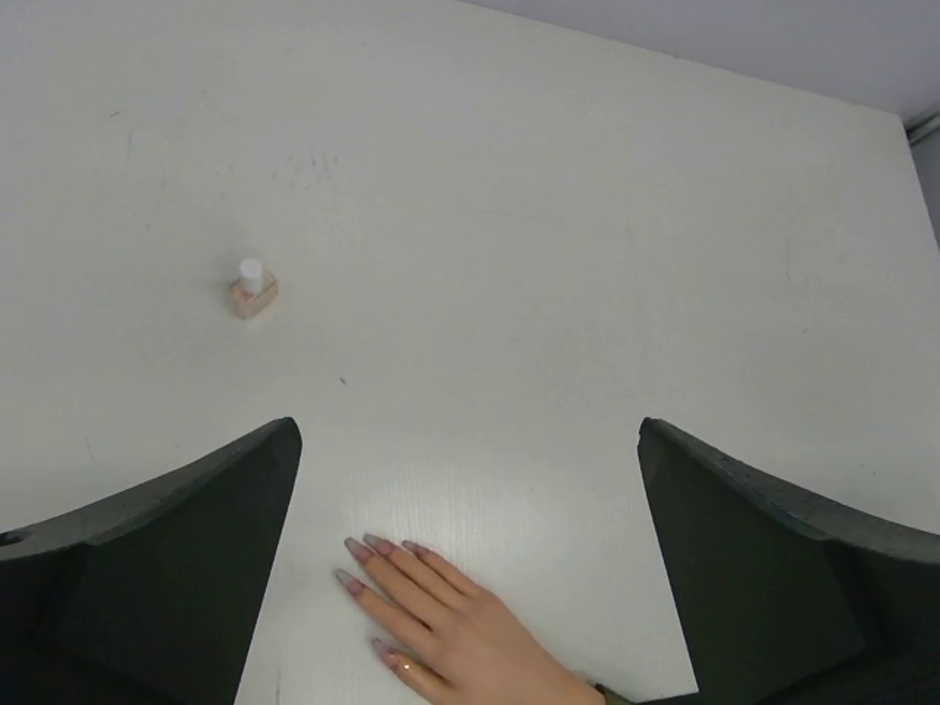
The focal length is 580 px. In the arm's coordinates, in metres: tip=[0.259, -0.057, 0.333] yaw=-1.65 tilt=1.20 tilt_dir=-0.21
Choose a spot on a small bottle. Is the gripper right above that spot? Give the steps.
Small bottle: pixel (253, 290)
Spot straight below the gripper: (335, 499)
Error right in the picture ≈ -0.075 m
Error up in the picture ≈ 0.153 m
Picture right, in the arm's axes = (cos(yaw), sin(yaw)) = (cos(-1.65), sin(-1.65)) = (-0.079, -0.997)
Picture up, in the arm's axes = (-sin(yaw), cos(yaw)) = (0.997, -0.079)
Move = error right × picture right + error up × picture up = -0.075 × (-0.079, -0.997) + 0.153 × (0.997, -0.079) = (0.158, 0.063) m
Target = tip + move = (0.259, -0.057) + (0.158, 0.063) = (0.417, 0.006) m
Distance to move = √(0.158² + 0.063²) = 0.170 m
Lined up (within 0.02 m)? 0.170 ≥ 0.02, so no
